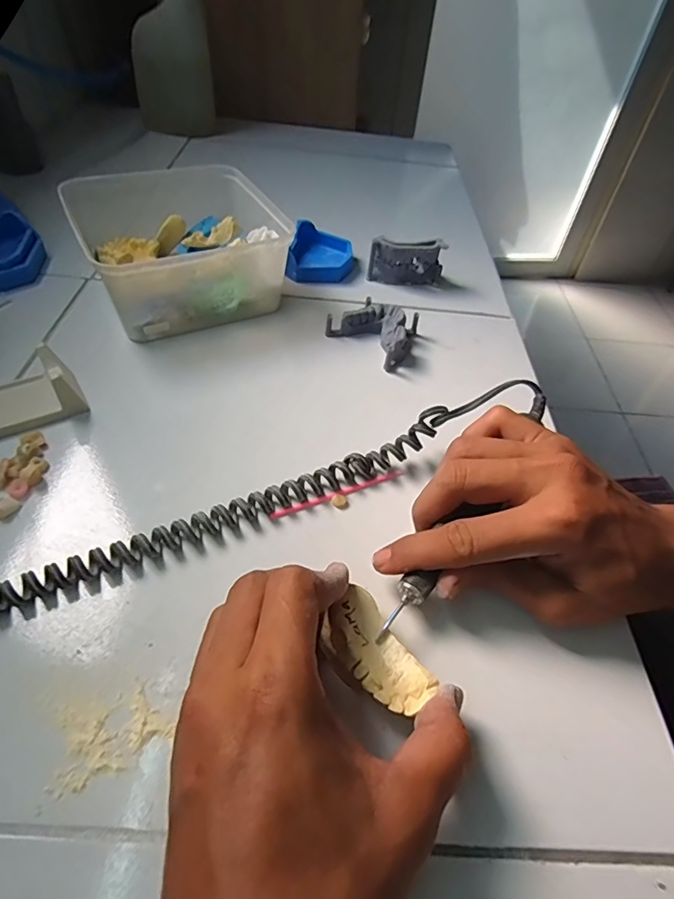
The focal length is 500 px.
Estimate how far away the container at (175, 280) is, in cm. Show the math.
Endpoints: (68, 223), (291, 223)
True size ≈ 19.6 cm
Size in the image = 291 - 68 = 223 px
Depth = focal length × true size / size in the image = 500 × 19.6 / 223 = 43.9 cm
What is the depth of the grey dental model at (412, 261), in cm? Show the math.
Endpoints: (368, 263), (442, 266)
True size ≈ 7.2 cm
Size in the image = √((442 - 368)² + (266 - 263)²) = 74 px
Depth = focal length × true size / size in the image = 500 × 7.2 / 74 = 48.6 cm
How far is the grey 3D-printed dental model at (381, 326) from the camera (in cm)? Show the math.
Endpoints: (327, 315), (412, 346)
True size ≈ 7.6 cm
Size in the image = √((412 - 327)² + (346 - 315)²) = 90 px
Depth = focal length × true size / size in the image = 500 × 7.6 / 90 = 42.2 cm
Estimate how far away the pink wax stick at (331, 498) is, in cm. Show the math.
Endpoints: (269, 518), (403, 471)
True size ≈ 9.0 cm
Size in the image = √((403 - 269)² + (518 - 471)²) = 142 px
Depth = focal length × true size / size in the image = 500 × 9.0 / 142 = 31.7 cm
